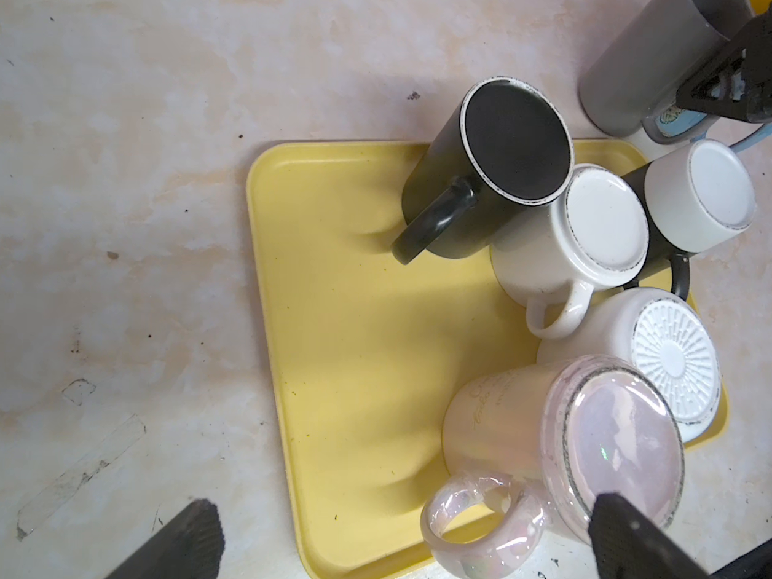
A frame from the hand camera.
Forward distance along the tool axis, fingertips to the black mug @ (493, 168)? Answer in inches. 6.9in
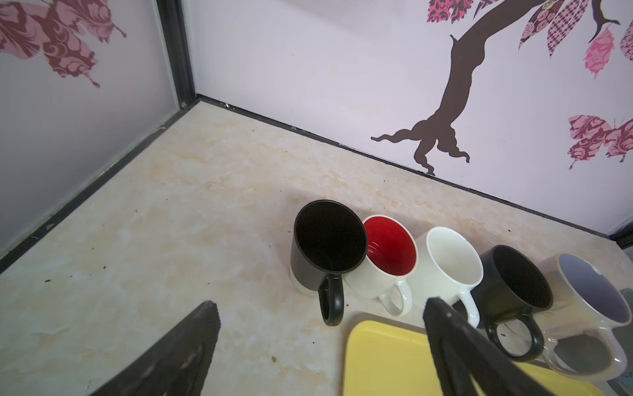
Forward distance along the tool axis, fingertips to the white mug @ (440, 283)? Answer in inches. 5.4in
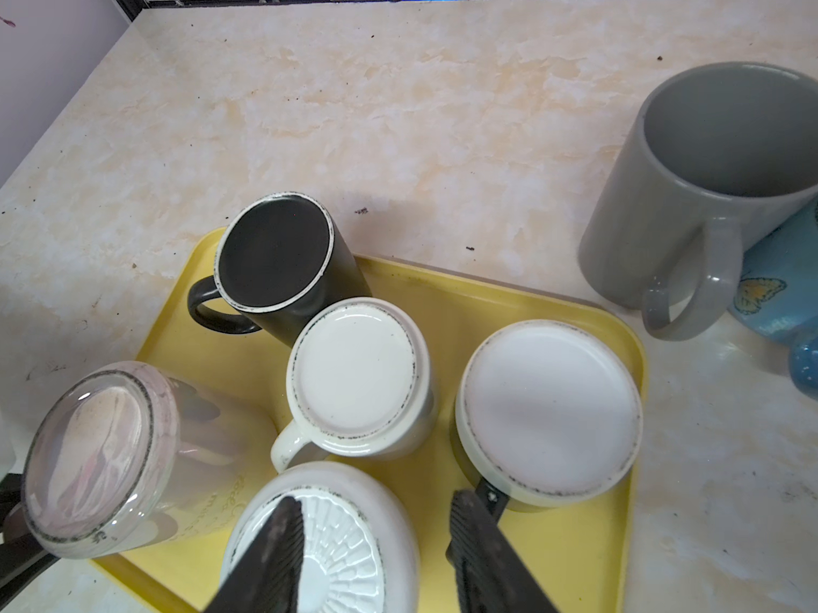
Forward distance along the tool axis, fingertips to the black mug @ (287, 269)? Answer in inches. 5.4in
